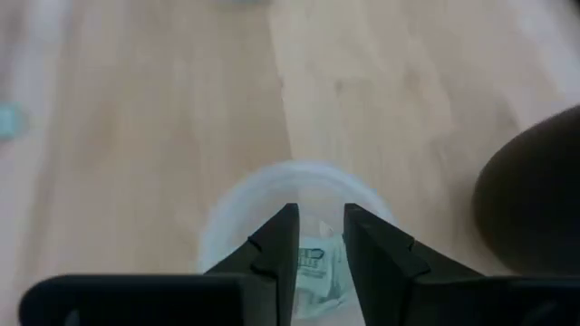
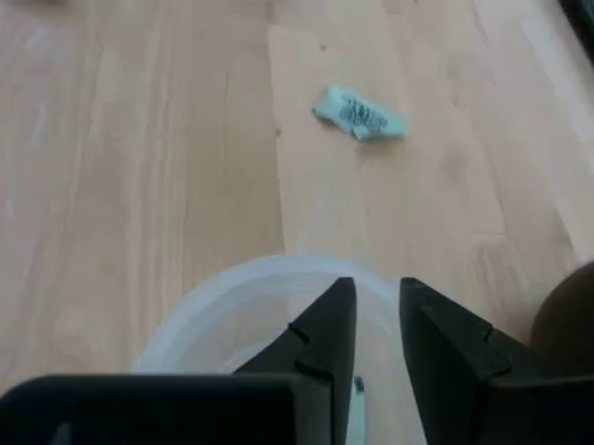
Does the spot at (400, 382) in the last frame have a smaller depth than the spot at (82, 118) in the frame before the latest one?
yes
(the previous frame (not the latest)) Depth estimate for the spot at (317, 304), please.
18.4 centimeters
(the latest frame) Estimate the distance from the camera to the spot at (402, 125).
25.4 centimeters
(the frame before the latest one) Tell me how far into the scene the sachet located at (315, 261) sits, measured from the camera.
19.2 centimeters
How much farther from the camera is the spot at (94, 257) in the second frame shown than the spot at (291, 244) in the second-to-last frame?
10.5 centimeters
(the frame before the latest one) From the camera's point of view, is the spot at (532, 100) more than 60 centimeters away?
no
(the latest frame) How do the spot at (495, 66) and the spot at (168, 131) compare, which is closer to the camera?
the spot at (168, 131)
